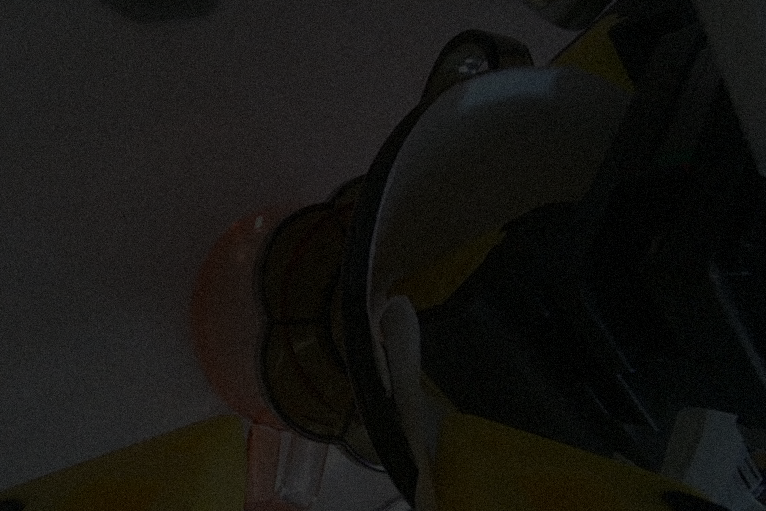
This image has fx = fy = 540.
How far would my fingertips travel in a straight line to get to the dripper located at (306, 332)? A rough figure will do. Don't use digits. three inches
